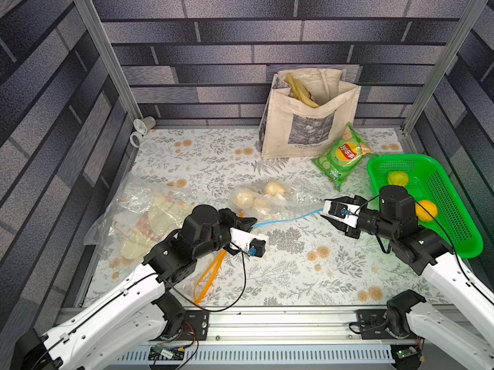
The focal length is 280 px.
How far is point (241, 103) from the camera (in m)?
1.175
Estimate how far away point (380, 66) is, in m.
1.051
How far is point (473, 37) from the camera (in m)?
0.892
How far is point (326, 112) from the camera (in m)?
0.911
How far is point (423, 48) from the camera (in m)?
0.995
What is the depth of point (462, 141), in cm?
93.5
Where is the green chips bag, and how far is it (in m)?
(336, 163), 1.014 m
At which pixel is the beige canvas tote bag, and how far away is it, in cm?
(303, 112), 91.1 cm
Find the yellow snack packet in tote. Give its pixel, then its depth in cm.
(298, 90), 96.9 cm
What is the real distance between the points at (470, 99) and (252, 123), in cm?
80.7
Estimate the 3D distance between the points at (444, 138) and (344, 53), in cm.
48.5
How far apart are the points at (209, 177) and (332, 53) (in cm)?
65.1
